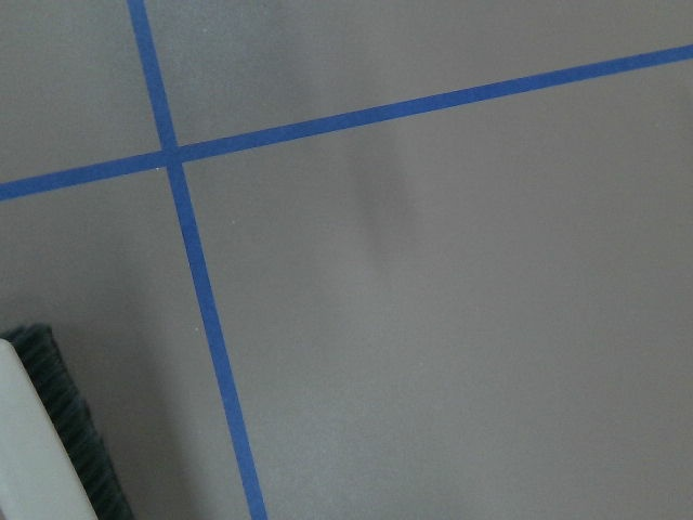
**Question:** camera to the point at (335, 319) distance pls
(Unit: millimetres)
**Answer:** 325 millimetres

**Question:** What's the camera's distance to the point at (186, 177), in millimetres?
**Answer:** 312 millimetres

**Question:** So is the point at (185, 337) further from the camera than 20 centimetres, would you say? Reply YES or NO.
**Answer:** YES

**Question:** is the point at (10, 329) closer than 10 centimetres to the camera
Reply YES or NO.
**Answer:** NO

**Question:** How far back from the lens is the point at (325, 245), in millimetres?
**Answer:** 324 millimetres

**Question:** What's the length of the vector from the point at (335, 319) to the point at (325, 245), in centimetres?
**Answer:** 4.8 centimetres

